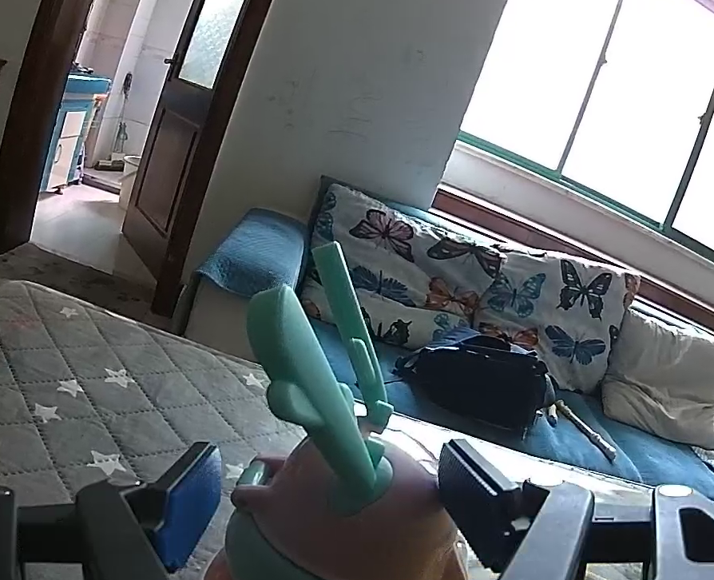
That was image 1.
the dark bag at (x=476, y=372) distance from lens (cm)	155
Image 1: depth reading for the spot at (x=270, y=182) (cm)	204
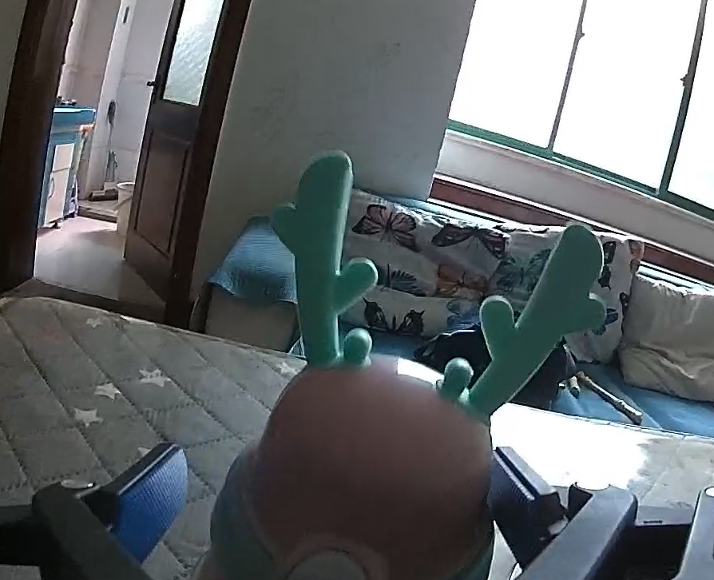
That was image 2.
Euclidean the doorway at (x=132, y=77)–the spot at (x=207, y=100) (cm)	214
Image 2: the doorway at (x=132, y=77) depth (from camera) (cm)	370
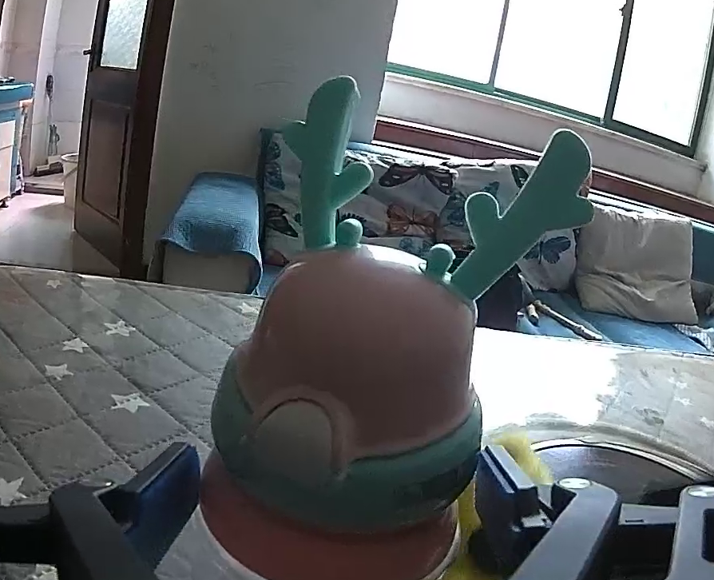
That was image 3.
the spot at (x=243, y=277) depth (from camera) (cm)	132
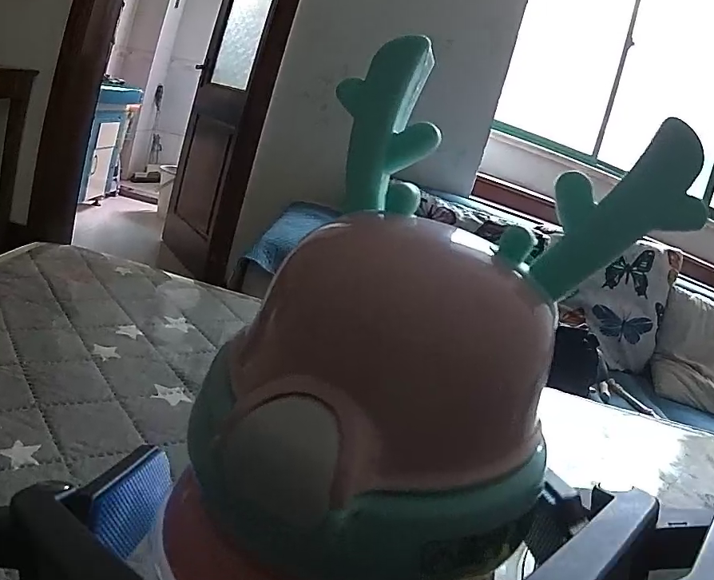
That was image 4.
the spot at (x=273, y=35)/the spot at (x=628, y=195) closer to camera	spot at (x=628, y=195)
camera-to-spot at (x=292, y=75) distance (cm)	190
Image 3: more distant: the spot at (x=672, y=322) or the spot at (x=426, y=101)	spot at (x=426, y=101)
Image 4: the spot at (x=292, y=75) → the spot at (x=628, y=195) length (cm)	194
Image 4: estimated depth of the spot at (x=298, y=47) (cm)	187
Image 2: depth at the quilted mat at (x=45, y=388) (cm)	42
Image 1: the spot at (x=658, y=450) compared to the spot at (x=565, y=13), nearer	spot at (x=658, y=450)
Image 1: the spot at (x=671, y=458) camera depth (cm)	172
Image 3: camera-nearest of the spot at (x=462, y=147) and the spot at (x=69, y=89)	spot at (x=462, y=147)
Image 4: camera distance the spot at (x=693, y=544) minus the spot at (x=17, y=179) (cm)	-190
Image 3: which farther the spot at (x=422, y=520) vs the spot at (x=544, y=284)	spot at (x=544, y=284)
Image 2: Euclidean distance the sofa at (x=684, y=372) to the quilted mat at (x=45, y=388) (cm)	205
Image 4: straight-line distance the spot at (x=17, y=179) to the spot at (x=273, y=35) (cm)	110
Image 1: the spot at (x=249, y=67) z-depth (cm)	193
